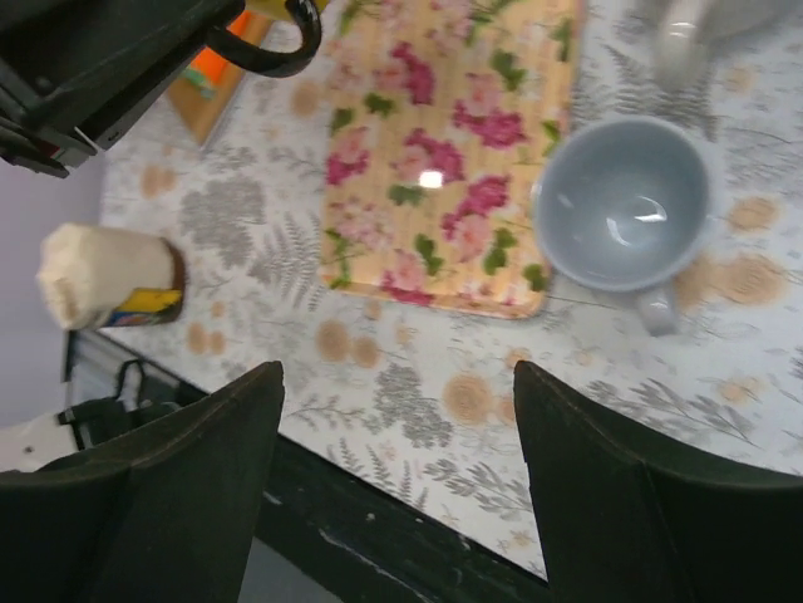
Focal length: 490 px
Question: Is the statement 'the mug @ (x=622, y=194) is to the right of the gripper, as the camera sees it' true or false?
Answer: True

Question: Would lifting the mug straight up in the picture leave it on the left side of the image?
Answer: No

